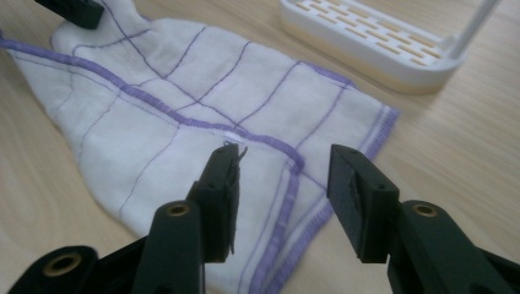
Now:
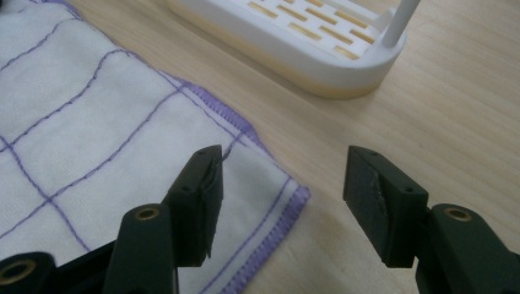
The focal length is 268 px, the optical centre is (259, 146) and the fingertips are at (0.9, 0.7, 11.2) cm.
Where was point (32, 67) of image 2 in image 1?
[198, 53]
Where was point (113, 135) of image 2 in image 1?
[262, 90]
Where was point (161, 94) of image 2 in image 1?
[289, 64]
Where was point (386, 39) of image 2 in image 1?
[452, 53]
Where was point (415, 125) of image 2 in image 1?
[471, 115]
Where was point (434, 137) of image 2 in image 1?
[487, 123]
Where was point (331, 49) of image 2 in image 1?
[408, 60]
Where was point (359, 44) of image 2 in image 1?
[429, 58]
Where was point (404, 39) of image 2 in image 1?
[465, 54]
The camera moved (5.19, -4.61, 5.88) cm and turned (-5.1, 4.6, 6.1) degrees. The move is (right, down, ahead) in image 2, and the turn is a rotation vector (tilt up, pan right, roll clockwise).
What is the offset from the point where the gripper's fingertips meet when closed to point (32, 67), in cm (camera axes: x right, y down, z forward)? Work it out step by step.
Same point in image 1: (198, 53)
Lens distortion: small
Without the rotation = (198, 53) rotated by (5.1, -4.6, -6.1) degrees = (161, 31)
Parallax in x = 161 - 32 = 129 px
Pixels from centre = 161 - 259 = -98 px
Depth = (focal length * move right - pixels from centre * move ahead) / parallax = (268 * 5.19 - (-98) * 5.88) / 129 = (1390.92 - (-576.24)) / 129 = 1967.16 / 129 = 15.2 cm
Right of the camera ≈ -13.0 cm
Down from the camera ≈ -4.6 cm
Offset = (right, down, depth) - fingertips = (-13.0, -4.6, 15.2) - (0.9, 0.7, 11.2) = (-13.9, -5.3, 4.0) cm
Between the fingers? no
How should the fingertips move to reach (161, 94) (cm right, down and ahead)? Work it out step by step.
Same point in image 1: (289, 64)
Lens distortion: small
Without the rotation = (289, 64) rotated by (5.1, -4.6, -6.1) degrees = (258, 36)
Parallax in x = 258 - 161 = 97 px
Pixels from centre = 258 - 259 = -1 px
Depth = (focal length * move right - pixels from centre * move ahead) / parallax = (268 * 5.19 - (-1) * 5.88) / 97 = (1390.92 - (-5.88)) / 97 = 1396.8 / 97 = 14.4 cm
Right of the camera = (x - centre x) * depth / focal length = (161 - 259) * 14.4 / 268 = -5.3 cm
Down from the camera = (y - centre y) * depth / focal length = (94 - 146) * 14.4 / 268 = -2.8 cm
Offset = (right, down, depth) - fingertips = (-5.3, -2.8, 14.4) - (0.9, 0.7, 11.2) = (-6.2, -3.5, 3.2) cm
Between the fingers? no
